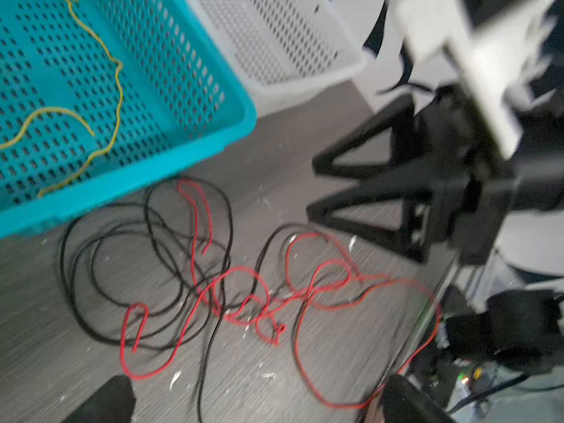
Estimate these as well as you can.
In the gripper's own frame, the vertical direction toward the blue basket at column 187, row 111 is up.
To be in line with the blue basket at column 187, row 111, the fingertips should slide 7 cm to the left.
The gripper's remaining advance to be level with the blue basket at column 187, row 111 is 29 cm.
